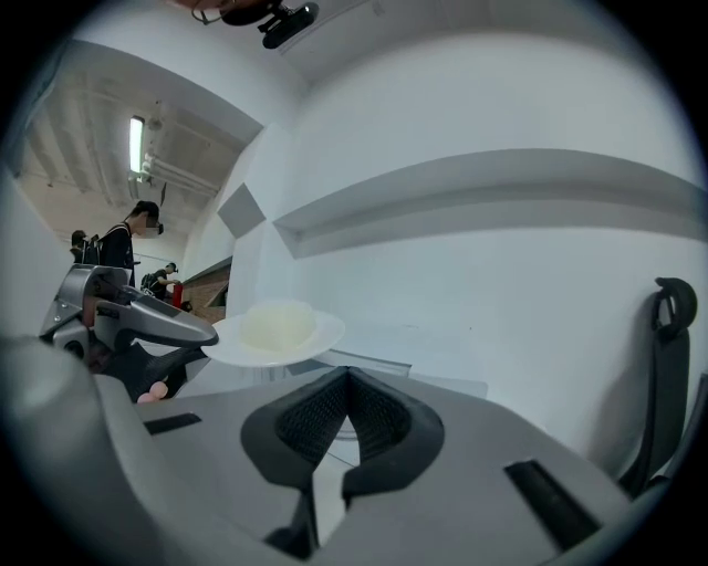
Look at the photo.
Operator: Camera distance of the spot at column 491, row 369? Answer in a sentence.
Robot: The depth is 33.6 centimeters.
Operator: Camera distance of the spot at column 491, row 259? Answer in a sentence.
Robot: The depth is 38.3 centimeters.
Operator: Camera distance of the spot at column 500, row 282? Answer in a sentence.
Robot: The depth is 36.2 centimeters.
Operator: Camera distance of the spot at column 200, row 282? Answer in a sentence.
Robot: The depth is 216.1 centimeters.
Operator: Camera distance of the spot at column 375, row 197? Answer in a sentence.
Robot: The depth is 54.5 centimeters.
